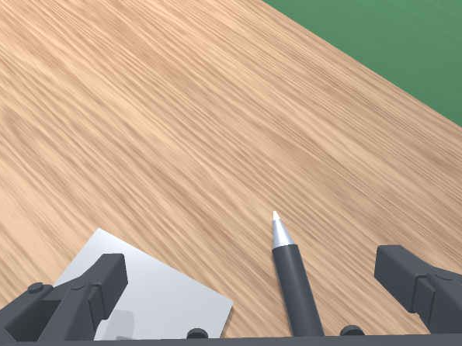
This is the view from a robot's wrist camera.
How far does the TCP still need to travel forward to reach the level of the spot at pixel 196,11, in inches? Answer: 10
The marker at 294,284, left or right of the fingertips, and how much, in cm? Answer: 3 to the right
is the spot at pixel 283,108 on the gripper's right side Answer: Yes.
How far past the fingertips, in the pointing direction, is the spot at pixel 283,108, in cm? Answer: 17
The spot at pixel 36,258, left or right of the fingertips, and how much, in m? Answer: 0.12 to the left
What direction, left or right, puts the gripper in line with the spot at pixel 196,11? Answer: left
